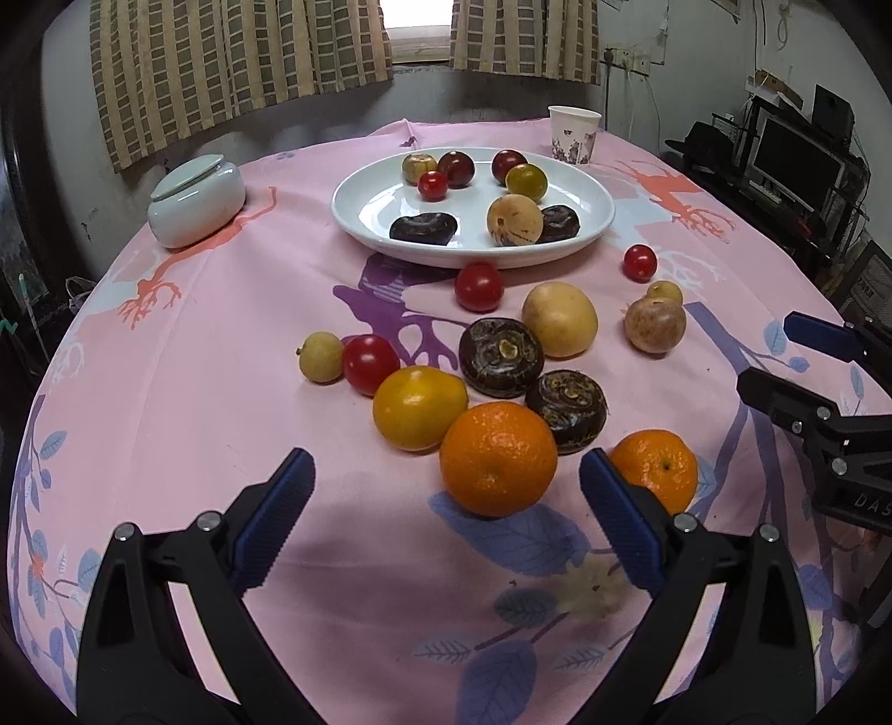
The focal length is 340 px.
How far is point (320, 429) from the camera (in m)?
0.164
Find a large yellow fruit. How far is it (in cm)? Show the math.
Location: (419, 401)
Edges: (389, 441), (442, 372)
Span in the image = √((442 - 389)² + (441 - 372)²) = 87 px
Actual span ≈ 3.7 cm
Distance = focal length × actual span / span in the image = 340 × 3.7 / 87 = 14.5 cm
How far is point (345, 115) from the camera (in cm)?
79.4
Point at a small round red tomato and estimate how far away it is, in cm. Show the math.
Location: (369, 358)
Edges: (348, 381), (386, 341)
Span in the image = √((386 - 348)² + (381 - 341)²) = 55 px
Actual span ≈ 2.8 cm
Distance = focal length × actual span / span in the image = 340 × 2.8 / 55 = 17.3 cm
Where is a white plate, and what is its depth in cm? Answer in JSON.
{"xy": [373, 197], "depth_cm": 31.4}
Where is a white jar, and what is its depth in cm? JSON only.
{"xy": [199, 197], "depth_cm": 28.4}
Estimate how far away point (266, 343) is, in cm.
20.1
